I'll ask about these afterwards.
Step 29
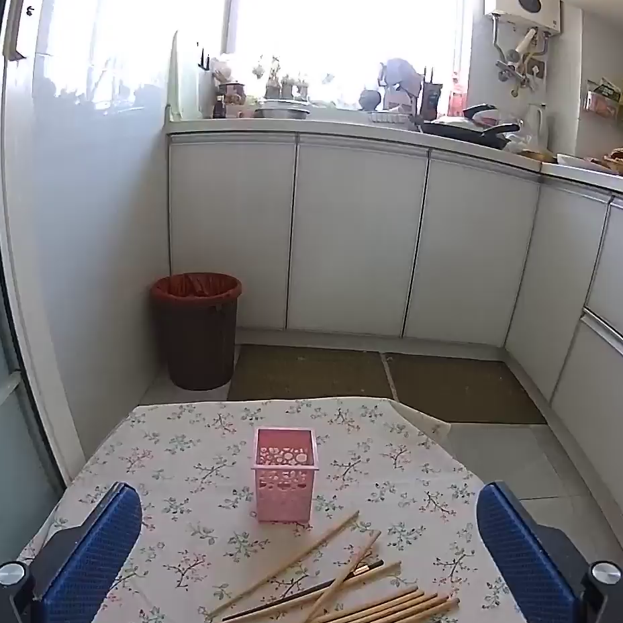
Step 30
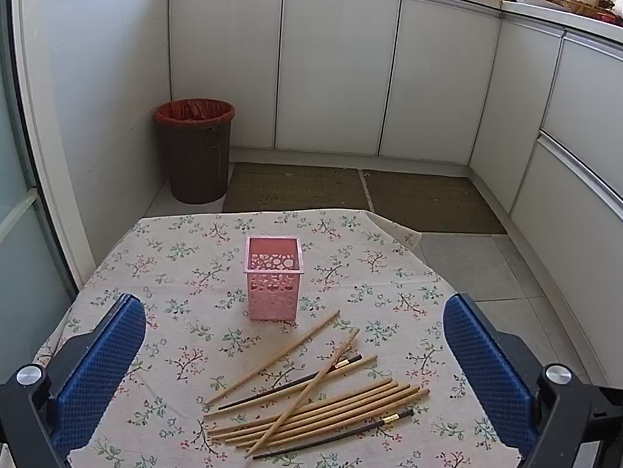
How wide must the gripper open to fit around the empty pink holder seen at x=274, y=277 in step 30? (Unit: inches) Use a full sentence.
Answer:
To grasp the empty pink holder seen at x=274, y=277 in step 30, the gripper must open about 2.7 in.
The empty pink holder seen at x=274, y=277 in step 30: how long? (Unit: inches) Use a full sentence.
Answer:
The longest measurement of the empty pink holder seen at x=274, y=277 in step 30 is around 4.8 in.
